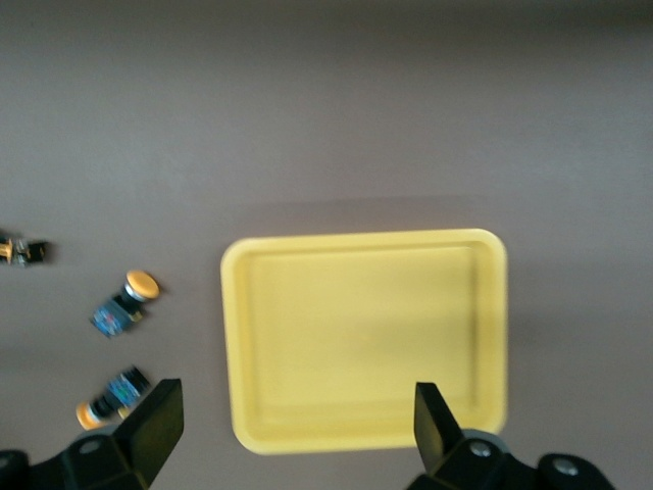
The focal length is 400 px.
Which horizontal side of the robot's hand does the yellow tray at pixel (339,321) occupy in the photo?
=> right
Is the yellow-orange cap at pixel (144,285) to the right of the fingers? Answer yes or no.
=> no
